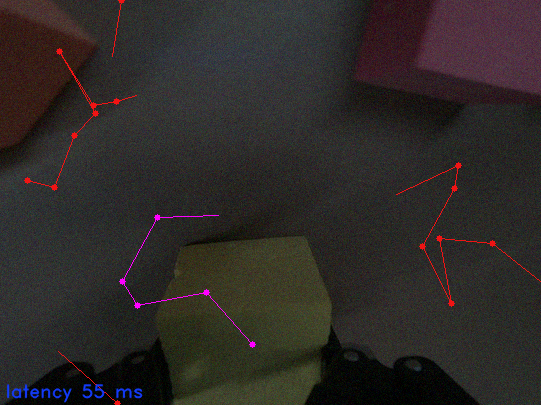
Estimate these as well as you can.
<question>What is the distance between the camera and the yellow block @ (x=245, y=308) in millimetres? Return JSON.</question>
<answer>{"result_mm": 109}</answer>
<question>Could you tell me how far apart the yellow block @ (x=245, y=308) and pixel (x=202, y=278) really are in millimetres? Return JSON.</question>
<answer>{"result_mm": 28}</answer>
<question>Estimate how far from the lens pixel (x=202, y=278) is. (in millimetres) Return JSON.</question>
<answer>{"result_mm": 129}</answer>
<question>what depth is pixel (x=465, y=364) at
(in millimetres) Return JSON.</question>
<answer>{"result_mm": 207}</answer>
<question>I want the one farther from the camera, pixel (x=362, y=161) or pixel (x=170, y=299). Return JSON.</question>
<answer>{"result": "pixel (x=362, y=161)"}</answer>
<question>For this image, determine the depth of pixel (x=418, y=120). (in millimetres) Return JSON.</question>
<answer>{"result_mm": 156}</answer>
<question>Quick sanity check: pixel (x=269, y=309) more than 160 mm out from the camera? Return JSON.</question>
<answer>{"result": false}</answer>
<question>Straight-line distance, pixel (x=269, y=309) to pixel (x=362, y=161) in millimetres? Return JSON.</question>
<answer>{"result_mm": 88}</answer>
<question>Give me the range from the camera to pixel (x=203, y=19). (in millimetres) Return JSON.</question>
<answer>{"result_mm": 135}</answer>
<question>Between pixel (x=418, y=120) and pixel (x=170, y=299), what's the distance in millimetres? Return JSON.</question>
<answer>{"result_mm": 136}</answer>
